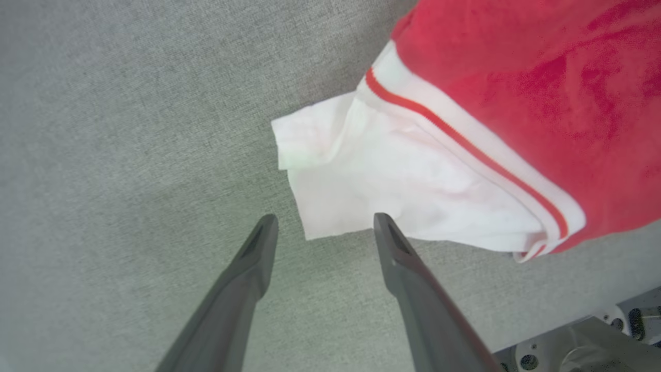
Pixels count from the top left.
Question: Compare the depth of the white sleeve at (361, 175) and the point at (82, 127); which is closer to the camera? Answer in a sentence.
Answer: That's the white sleeve at (361, 175).

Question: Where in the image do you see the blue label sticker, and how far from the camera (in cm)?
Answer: I'd need a view that shows the blue label sticker, and this one doesn't.

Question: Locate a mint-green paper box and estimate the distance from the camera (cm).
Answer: I'd need a view that shows the mint-green paper box, and this one doesn't.

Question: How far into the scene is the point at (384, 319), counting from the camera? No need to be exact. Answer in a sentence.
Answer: The depth is 15 cm.

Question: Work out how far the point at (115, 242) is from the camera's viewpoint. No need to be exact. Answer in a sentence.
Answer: That's 16 cm.

